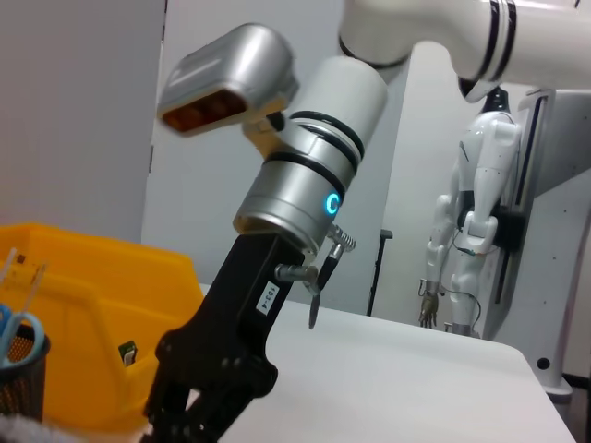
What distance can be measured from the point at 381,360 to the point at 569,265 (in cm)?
149.0

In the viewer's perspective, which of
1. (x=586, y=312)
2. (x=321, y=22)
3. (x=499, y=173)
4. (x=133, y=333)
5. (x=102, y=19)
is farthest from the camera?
(x=586, y=312)

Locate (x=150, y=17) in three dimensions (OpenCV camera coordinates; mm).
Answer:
(-201, -300, 824)

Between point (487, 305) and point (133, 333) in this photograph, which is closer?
point (133, 333)

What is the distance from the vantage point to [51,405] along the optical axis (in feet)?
1.45

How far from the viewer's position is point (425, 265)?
2378 millimetres

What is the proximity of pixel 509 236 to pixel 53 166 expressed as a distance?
1.67m

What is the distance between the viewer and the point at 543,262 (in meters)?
1.94

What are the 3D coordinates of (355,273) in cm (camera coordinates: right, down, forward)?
(11.3, 8.6, 96.1)

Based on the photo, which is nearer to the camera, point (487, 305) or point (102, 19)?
point (102, 19)

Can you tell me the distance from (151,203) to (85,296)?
519 millimetres

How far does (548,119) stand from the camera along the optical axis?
1.83 m

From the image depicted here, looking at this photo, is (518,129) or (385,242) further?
(385,242)

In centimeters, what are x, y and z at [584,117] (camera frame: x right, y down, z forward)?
(93.4, -33.6, 180.3)

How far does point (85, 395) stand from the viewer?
426mm

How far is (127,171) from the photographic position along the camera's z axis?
83.5cm

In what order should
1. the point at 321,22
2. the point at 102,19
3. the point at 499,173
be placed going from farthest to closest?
the point at 499,173, the point at 321,22, the point at 102,19

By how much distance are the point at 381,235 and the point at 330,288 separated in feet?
4.54

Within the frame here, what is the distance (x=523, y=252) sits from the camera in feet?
6.40

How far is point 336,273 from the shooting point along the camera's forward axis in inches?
37.80

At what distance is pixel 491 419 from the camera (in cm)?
56.1

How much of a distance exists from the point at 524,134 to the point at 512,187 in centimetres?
18.7

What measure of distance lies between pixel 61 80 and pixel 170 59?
0.858 feet
